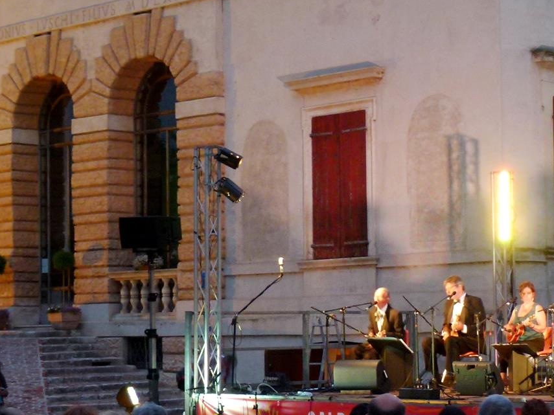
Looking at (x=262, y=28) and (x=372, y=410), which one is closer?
(x=372, y=410)

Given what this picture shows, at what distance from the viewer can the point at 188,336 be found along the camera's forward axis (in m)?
17.8

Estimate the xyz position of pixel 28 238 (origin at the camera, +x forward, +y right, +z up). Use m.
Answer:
(25.06, -4.41, -0.55)

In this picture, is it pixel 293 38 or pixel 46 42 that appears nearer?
pixel 293 38

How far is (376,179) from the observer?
1967cm

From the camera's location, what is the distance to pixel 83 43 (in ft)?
78.7

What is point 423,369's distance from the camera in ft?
59.0

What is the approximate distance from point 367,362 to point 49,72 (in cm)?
1033

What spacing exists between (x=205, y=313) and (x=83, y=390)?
163 inches

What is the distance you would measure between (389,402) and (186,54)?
15496 mm

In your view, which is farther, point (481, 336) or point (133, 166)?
point (133, 166)

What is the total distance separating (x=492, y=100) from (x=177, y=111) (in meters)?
6.05

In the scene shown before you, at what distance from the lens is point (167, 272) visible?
72.8 feet

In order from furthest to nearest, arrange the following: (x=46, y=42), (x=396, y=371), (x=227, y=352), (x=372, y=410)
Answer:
(x=46, y=42) > (x=227, y=352) > (x=396, y=371) > (x=372, y=410)

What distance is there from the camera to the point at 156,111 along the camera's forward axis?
23.7 m

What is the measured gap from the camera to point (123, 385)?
841 inches

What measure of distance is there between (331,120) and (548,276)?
408 centimetres

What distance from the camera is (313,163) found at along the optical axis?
20459 mm

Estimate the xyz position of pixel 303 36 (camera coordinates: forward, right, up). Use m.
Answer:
(20.63, 0.40, 2.53)

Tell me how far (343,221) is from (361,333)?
2.10 m

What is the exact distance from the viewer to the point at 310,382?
1800 cm

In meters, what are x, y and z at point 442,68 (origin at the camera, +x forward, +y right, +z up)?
(18.91, 2.26, 1.89)

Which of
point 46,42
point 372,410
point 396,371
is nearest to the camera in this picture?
point 372,410
